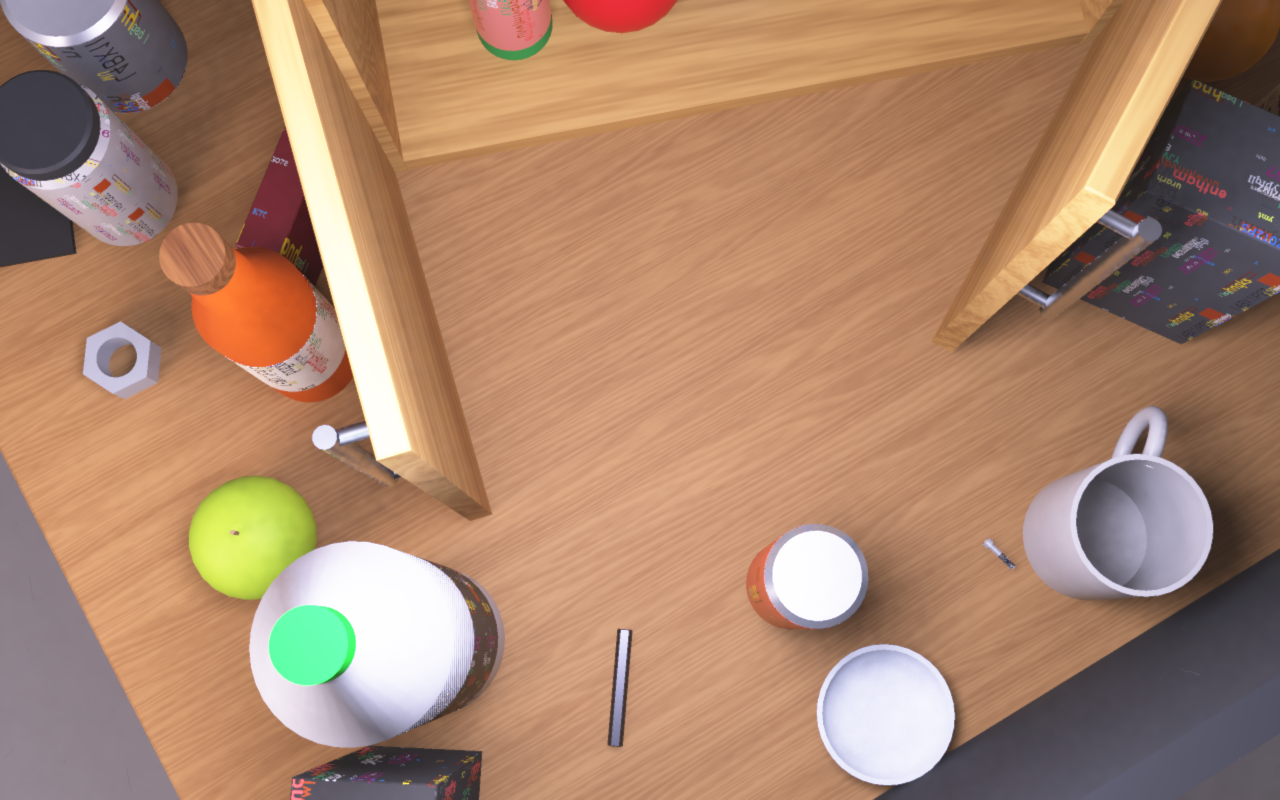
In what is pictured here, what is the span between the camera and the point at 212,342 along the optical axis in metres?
0.715

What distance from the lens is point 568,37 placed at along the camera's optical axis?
34.60 inches

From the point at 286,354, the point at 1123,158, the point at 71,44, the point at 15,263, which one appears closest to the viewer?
the point at 1123,158

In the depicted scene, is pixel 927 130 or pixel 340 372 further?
pixel 927 130

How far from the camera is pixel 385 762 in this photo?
2.389 ft

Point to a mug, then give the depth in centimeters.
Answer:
[1121, 522], 83.9 centimeters

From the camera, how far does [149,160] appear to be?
82.4 centimetres

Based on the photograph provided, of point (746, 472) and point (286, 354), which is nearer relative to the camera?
point (286, 354)

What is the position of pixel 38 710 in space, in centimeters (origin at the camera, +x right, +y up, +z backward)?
(-71.3, -36.8, -165.3)

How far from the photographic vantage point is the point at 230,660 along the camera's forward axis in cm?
83.1

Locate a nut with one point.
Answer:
(104, 351)

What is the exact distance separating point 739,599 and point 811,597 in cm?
13.7

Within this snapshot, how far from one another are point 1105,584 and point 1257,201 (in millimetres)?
212

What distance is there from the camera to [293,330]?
720 mm

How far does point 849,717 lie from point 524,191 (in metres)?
0.378

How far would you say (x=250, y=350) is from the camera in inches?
28.08

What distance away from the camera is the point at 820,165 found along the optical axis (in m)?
0.881

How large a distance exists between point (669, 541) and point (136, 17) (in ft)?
1.430

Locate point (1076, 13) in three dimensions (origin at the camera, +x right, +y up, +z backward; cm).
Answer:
(27.6, 24.4, -88.1)
